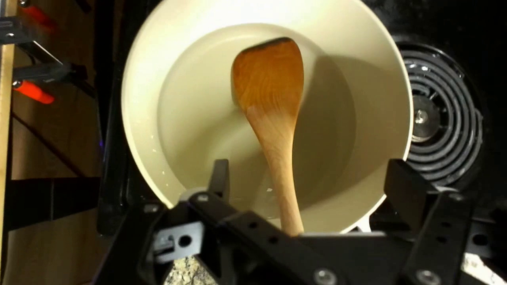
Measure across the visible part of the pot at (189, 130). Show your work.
Actual size ≈ 25.0 cm
Opposite edges: (122, 115), (412, 115)
Apparent size = 412 - 122 = 290 px
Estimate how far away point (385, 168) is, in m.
0.270
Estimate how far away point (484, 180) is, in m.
0.391
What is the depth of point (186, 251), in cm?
11.5
